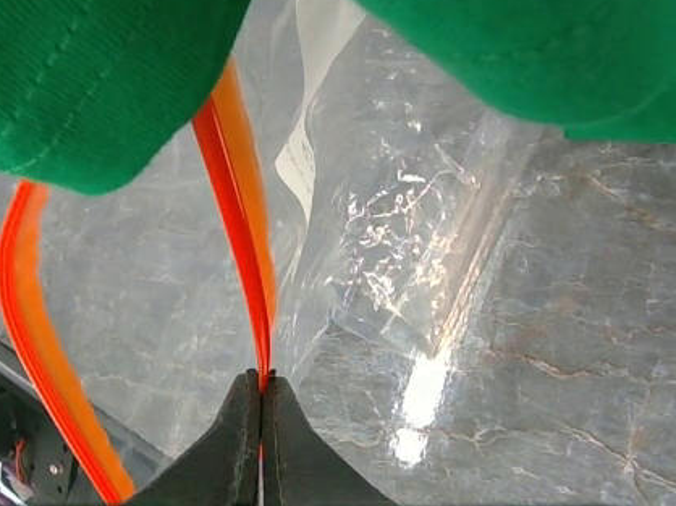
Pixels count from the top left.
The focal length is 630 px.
what is the distance from camera to point (188, 170) minus the distance to point (573, 136)
(in inches) Number only.
4.9
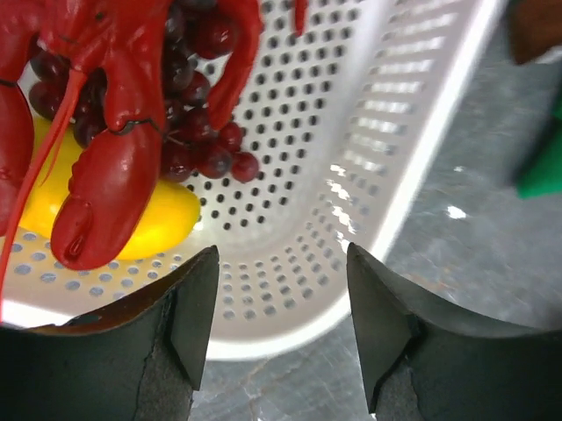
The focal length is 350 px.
what is the distance from camera to point (273, 326) minus the distance to point (128, 47)
(in inches) Number only.
2.0
